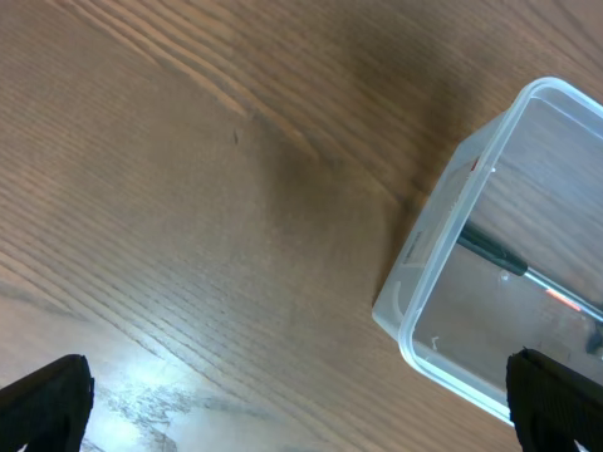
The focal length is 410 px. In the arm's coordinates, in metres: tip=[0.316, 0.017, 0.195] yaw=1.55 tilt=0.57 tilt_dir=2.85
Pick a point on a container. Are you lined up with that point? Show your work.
Container: at (559, 180)
Spot straight below the gripper: (264, 297)
Offset right in the image ≈ 0.245 m
Offset up in the image ≈ 0.096 m
Image right, in the arm's axes = (cos(yaw), sin(yaw)) = (cos(1.55), sin(1.55)) = (0.021, 1.000)
Image up, in the arm's axes = (-sin(yaw), cos(yaw)) = (-1.000, 0.021)
Move = offset right × image right + offset up × image up = 0.245 × (0.021, 1.000) + 0.096 × (-1.000, 0.021) = (-0.091, 0.247) m
New position = tip + move = (0.316, 0.017) + (-0.091, 0.247) = (0.225, 0.264) m
Distance to move = √((-0.091)² + 0.247²) = 0.263 m
Lined up (within 0.02 m)? 0.263 ≥ 0.02, so no
